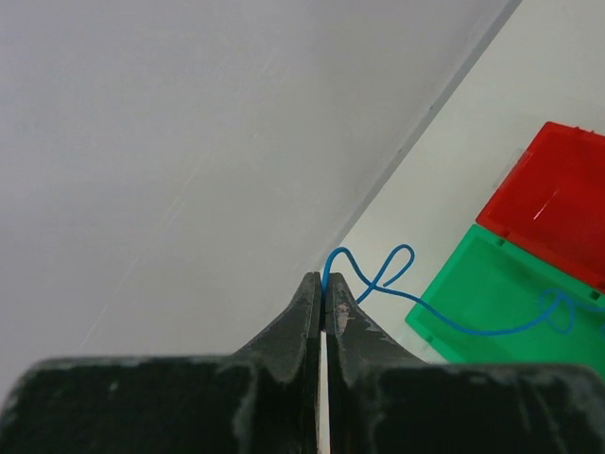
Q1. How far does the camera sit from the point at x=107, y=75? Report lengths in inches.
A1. 15.8 in.

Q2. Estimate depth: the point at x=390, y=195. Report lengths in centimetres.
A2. 58.2 cm.

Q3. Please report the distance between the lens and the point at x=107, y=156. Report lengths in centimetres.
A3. 43.6 cm.

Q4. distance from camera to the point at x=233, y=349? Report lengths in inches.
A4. 25.8 in.

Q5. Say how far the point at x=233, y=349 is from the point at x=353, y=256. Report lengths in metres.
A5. 0.246 m.

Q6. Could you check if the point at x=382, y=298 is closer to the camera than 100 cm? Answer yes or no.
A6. Yes.

